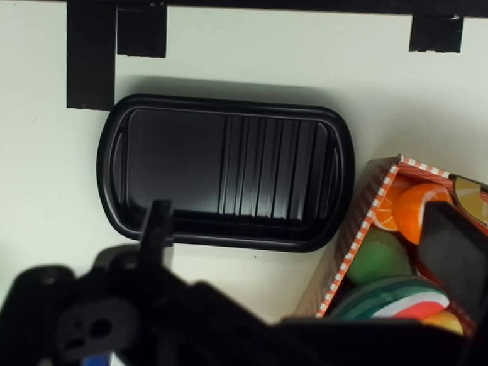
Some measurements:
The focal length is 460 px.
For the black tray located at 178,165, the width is 15.3 cm.
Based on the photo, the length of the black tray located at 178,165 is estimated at 26.0 cm.
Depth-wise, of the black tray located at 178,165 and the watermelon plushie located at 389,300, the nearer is the watermelon plushie.
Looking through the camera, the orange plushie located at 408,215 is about 40.3 cm away.
